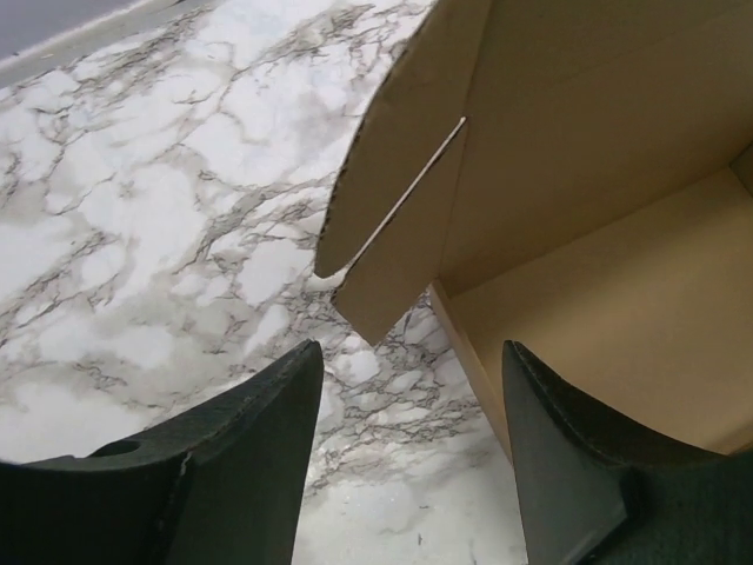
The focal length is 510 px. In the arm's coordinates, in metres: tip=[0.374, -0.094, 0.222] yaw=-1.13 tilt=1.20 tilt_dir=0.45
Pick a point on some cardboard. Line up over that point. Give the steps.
Cardboard: pixel (630, 230)
Going straight down, the gripper lands at: (429, 416)
Gap right in the picture: about 0.149 m
Gap up in the picture: about 0.132 m
Picture right, in the arm's axes = (cos(yaw), sin(yaw)) = (cos(-1.13), sin(-1.13)) = (0.427, -0.904)
Picture up, in the arm's axes = (-sin(yaw), cos(yaw)) = (0.904, 0.427)
Move = gap right * picture right + gap up * picture up = 0.149 * (0.427, -0.904) + 0.132 * (0.904, 0.427) = (0.183, -0.078) m
Goal = tip + move = (0.374, -0.094) + (0.183, -0.078) = (0.557, -0.172) m
Distance to move = sqrt(0.183^2 + (-0.078)^2) = 0.199 m
Lined up before the move (within 0.02 m)? 0.199 >= 0.02, so no
